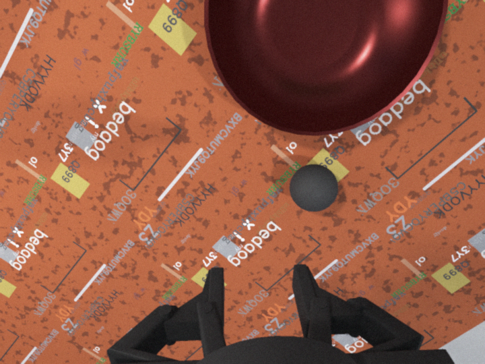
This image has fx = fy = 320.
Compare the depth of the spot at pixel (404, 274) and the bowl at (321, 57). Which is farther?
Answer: The spot at pixel (404, 274).
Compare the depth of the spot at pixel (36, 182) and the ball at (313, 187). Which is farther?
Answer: The spot at pixel (36, 182).
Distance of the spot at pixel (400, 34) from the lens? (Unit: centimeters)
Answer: It's roughly 23.8 cm from the lens.
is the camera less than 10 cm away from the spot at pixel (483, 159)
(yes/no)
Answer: No.
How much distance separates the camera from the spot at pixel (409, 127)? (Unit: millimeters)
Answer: Around 281 mm.
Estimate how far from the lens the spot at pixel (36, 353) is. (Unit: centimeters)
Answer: The camera is 42.9 cm from the spot at pixel (36, 353).
